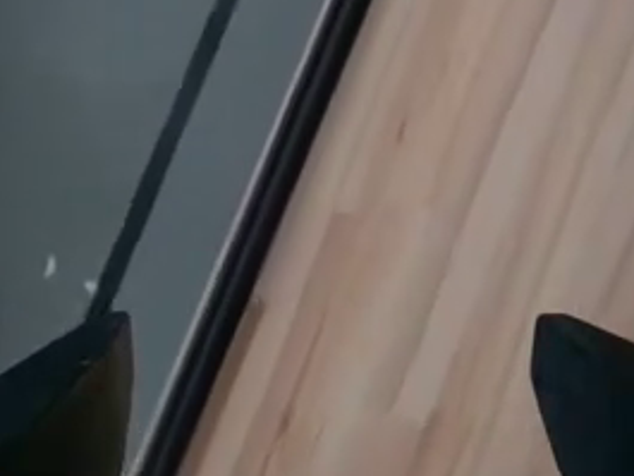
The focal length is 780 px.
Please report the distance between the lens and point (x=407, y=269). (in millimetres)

492 millimetres from the camera.

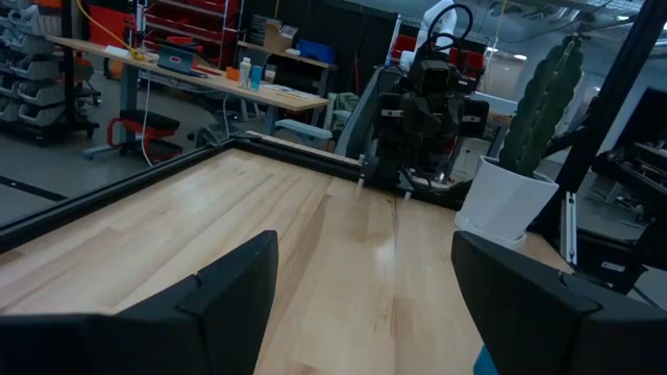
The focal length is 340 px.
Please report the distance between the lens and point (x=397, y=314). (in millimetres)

378 millimetres from the camera.

